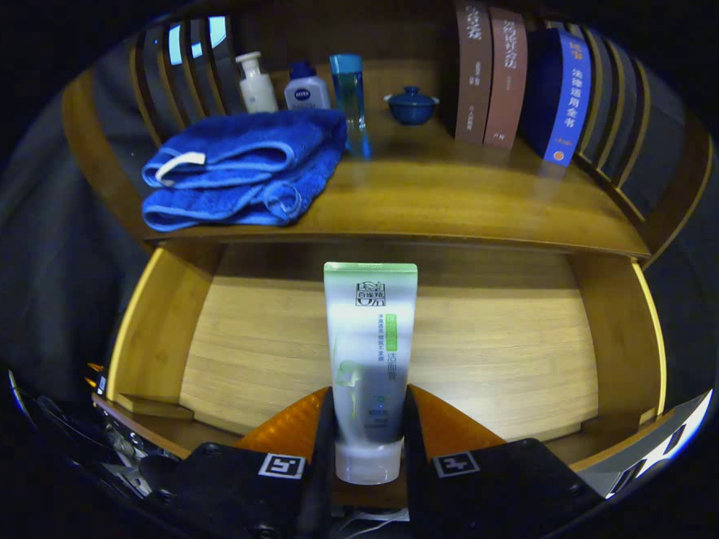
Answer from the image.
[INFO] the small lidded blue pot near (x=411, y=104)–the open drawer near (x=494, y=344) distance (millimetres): 339
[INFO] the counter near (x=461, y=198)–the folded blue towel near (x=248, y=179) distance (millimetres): 168
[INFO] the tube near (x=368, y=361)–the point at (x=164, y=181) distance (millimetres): 230
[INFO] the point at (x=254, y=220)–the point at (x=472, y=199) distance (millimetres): 177
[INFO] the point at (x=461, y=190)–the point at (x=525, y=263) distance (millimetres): 156
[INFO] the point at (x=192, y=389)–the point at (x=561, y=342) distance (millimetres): 423
